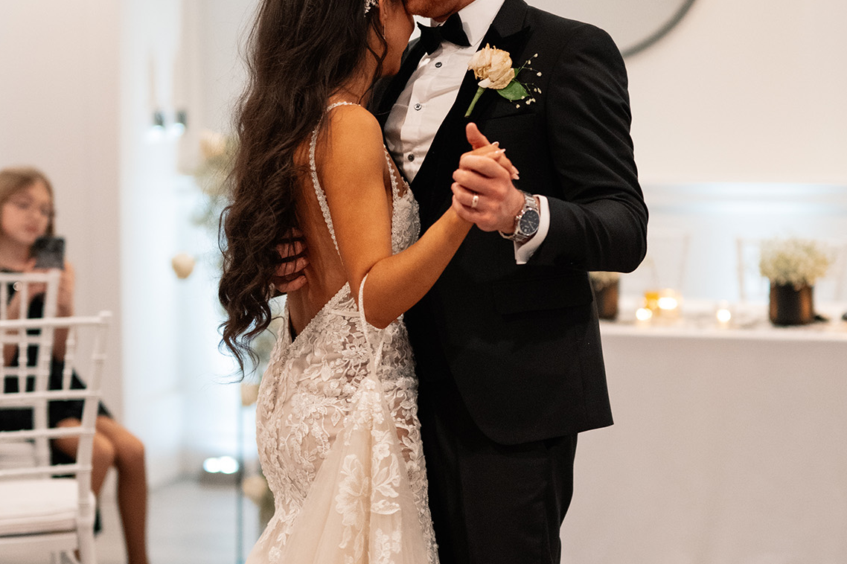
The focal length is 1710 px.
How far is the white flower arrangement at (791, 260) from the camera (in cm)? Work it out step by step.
Edges: (759, 254), (833, 263)
Actual size ~ 20.4 cm
Size in pixels = sqrt((833 - 759)**2 + (263 - 254)**2) = 75 px
Depth = focal length * actual size / size in pixels = 1710 * 20.4 / 75 = 465.1 cm
